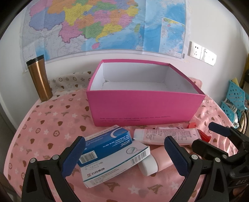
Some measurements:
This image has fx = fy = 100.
<question>Could you estimate how far the pink tube at x=155, y=136 is from the camera?
[A] 176 mm
[B] 281 mm</question>
<answer>A</answer>
<question>Which of the peach bottle at x=161, y=160 or the spot at x=193, y=127 is the shorter distance from the camera?
[A] the peach bottle at x=161, y=160
[B] the spot at x=193, y=127</question>
<answer>A</answer>
<question>Which one is more distant from the lens: the blue carton at x=106, y=142 or the white carton at x=115, y=167?
[A] the white carton
[B] the blue carton</question>
<answer>B</answer>
<question>Is it the open pink box at x=144, y=107 or the spot at x=86, y=53 that's closer to the camera?
[A] the open pink box at x=144, y=107
[B] the spot at x=86, y=53</question>
<answer>A</answer>
<question>Report the depth value at the spot at x=91, y=89.
[A] 102 mm
[B] 198 mm</question>
<answer>B</answer>
<question>the camera and the spot at x=111, y=101 less than 380 mm apart?
[A] No
[B] Yes</question>
<answer>B</answer>
